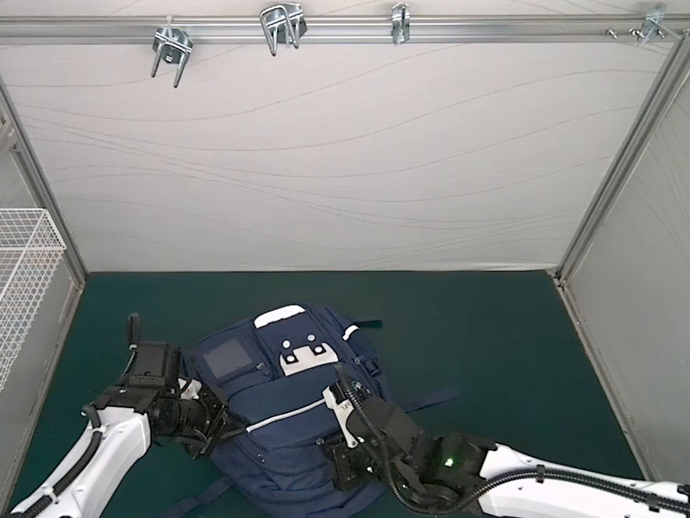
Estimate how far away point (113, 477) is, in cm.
53.6
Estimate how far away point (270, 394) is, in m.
0.921
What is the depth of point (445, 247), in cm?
121.3
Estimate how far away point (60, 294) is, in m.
1.233
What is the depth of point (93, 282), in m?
1.246
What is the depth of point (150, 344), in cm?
70.2
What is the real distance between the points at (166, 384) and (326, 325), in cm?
43.6
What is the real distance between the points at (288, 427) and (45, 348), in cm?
65.3
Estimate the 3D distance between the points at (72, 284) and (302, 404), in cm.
73.0
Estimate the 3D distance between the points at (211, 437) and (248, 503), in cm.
16.8
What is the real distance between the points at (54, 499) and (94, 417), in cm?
12.1
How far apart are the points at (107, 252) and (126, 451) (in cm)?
77.2
